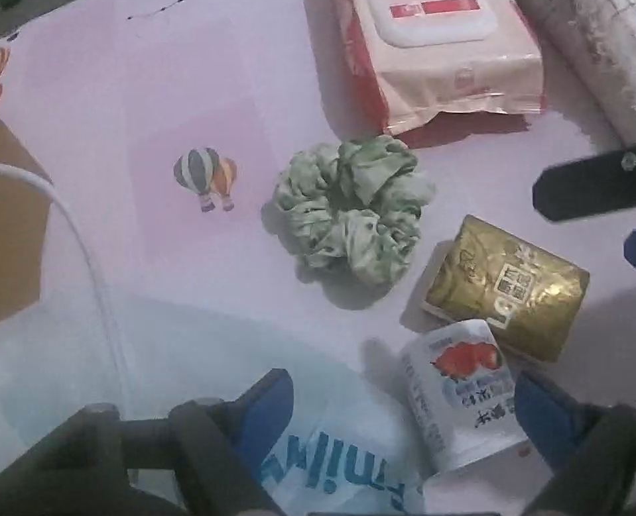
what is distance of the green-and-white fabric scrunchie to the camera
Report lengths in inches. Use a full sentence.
The scene depth at the green-and-white fabric scrunchie is 9.8 inches.

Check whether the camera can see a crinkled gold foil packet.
Yes

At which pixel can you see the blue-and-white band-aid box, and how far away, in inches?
I don't see any blue-and-white band-aid box in this image.

